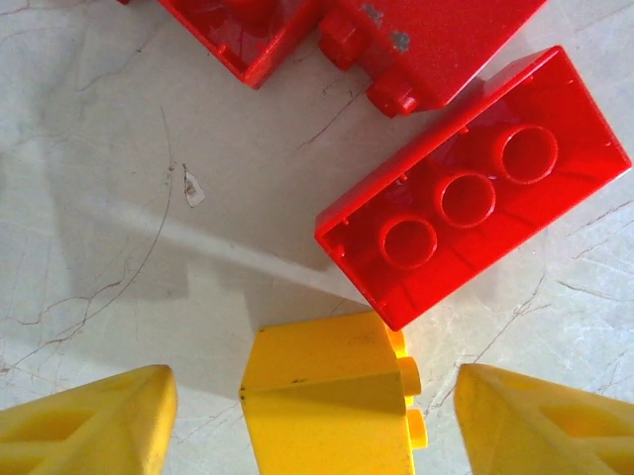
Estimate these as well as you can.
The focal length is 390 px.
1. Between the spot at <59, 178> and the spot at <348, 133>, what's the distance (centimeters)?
About 8.2 cm, straight-line.
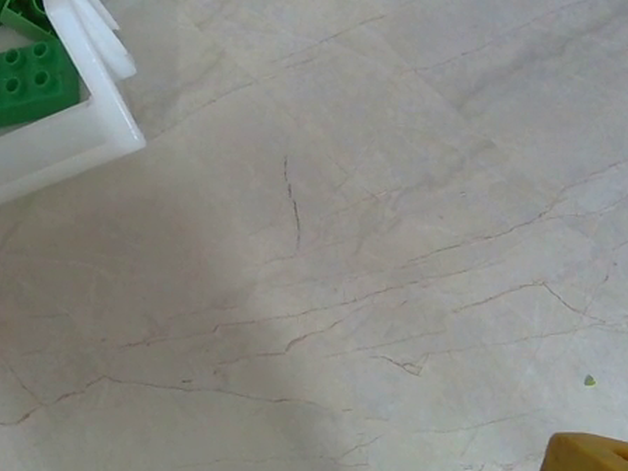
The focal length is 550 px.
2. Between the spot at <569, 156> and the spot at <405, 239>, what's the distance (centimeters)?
About 7.7 cm, straight-line.
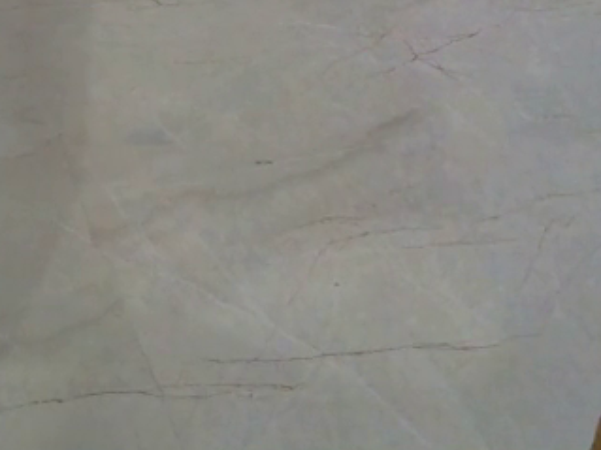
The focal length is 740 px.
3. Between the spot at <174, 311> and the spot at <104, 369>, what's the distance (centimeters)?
About 2.1 cm, straight-line.
